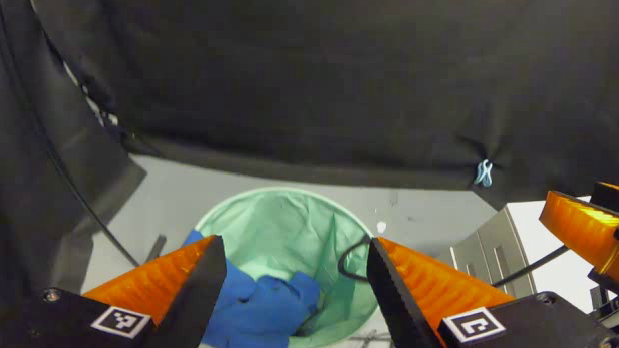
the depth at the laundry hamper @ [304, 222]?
81.2 centimeters
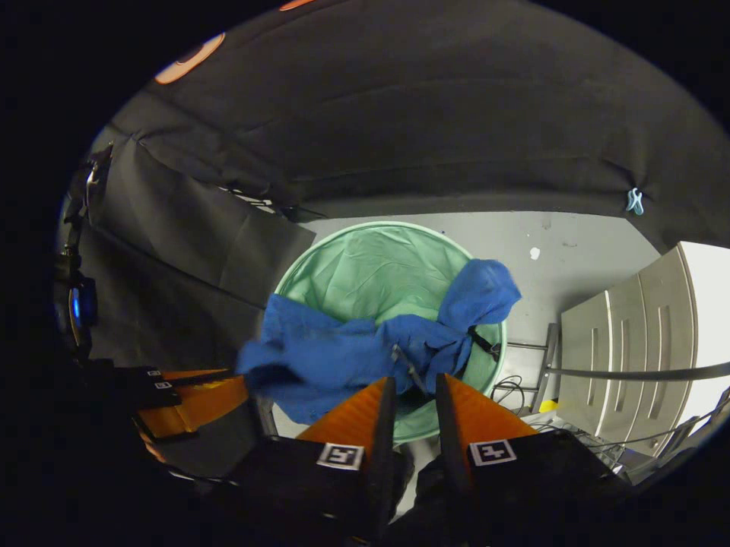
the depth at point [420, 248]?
44.6 centimeters
